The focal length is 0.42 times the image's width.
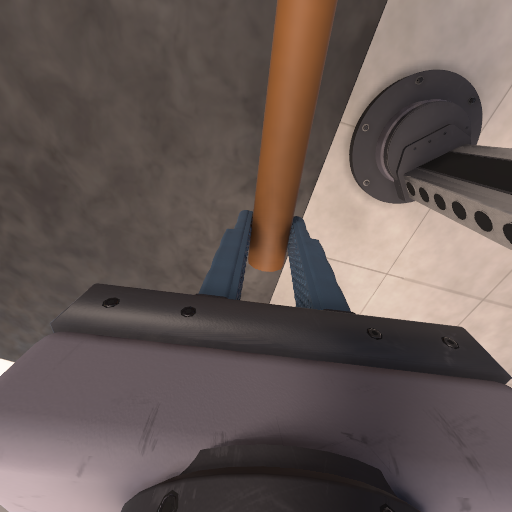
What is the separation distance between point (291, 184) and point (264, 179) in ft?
0.062

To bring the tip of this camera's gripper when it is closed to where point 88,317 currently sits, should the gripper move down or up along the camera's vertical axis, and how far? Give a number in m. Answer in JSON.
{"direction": "down", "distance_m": 0.044}

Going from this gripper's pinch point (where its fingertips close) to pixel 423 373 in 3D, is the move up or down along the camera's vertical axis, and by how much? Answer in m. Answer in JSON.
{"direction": "down", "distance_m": 0.058}

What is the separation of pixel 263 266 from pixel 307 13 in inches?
5.90

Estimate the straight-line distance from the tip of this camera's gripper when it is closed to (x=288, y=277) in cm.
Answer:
114.6

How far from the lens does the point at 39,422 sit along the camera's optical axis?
0.043 metres

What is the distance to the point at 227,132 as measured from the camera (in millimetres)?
284

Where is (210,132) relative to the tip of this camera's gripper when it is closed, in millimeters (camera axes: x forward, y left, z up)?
(79, 68, 124)

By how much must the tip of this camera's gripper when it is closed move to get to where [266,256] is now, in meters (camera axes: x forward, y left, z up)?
(-0.021, 0.004, -0.027)

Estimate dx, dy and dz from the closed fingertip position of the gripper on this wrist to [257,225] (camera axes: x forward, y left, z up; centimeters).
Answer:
(-2.8, 1.1, -0.3)

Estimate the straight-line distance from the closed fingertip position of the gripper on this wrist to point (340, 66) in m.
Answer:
0.196

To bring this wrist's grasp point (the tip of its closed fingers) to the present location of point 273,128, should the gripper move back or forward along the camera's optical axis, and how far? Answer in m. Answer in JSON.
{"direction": "back", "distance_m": 0.062}

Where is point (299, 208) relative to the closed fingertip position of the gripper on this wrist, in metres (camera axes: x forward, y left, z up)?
(0.120, -0.048, 0.040)

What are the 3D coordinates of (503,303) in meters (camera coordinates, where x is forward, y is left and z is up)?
(1.343, -1.421, -0.273)

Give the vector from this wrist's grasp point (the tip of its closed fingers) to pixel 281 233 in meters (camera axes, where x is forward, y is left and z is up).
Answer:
(-0.029, -0.007, -0.009)

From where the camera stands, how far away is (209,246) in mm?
362

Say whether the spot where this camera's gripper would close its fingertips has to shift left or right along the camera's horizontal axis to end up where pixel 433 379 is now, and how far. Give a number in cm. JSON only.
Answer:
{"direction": "right", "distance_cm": 3.4}

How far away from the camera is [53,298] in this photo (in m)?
0.431

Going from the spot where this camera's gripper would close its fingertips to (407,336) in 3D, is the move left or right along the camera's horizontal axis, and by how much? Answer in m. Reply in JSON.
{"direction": "right", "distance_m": 0.035}
